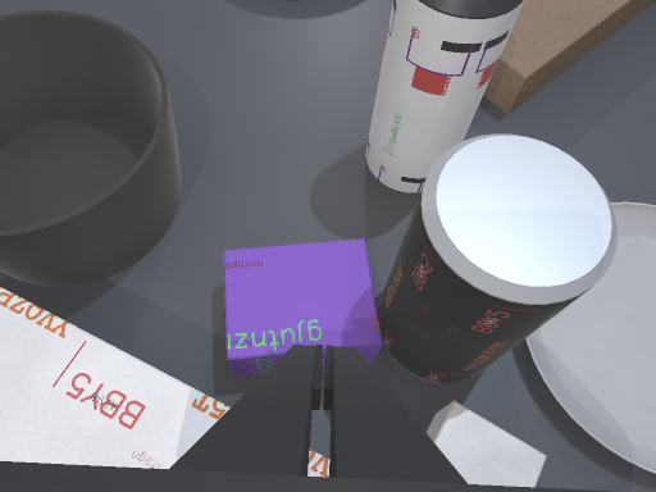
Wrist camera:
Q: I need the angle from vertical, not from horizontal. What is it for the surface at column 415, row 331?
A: 0°
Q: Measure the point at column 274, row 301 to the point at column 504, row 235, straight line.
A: 11.7 centimeters
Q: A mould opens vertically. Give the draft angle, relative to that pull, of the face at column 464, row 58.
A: 0°
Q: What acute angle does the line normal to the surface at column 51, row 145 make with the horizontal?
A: 90°
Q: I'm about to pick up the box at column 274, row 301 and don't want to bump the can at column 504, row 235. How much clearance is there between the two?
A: 0.5 centimeters
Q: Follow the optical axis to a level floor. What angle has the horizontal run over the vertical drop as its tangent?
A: 27°
